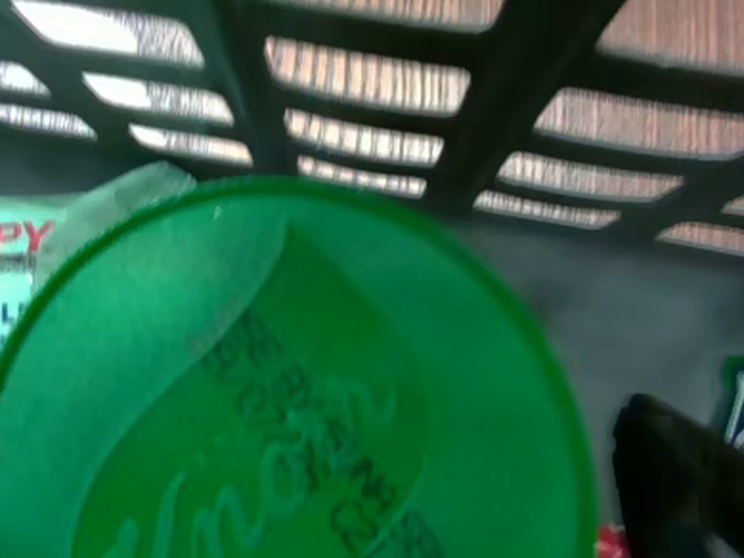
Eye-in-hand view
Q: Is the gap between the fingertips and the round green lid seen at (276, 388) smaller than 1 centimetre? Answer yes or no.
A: no
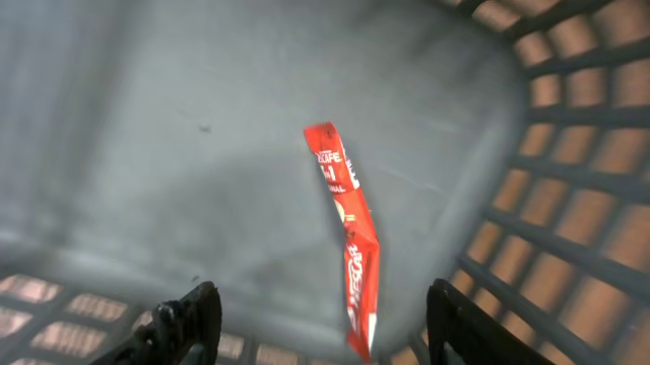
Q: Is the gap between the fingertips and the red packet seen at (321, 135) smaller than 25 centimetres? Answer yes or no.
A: yes
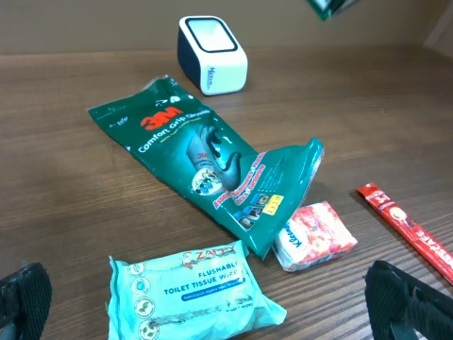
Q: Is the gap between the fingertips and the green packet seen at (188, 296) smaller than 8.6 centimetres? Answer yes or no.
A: no
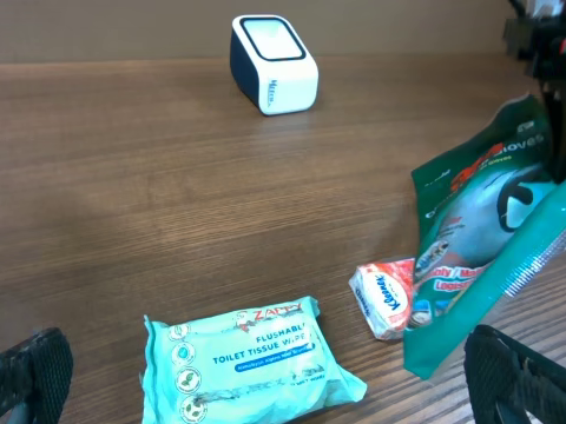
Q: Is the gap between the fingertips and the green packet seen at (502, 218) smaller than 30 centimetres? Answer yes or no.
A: yes
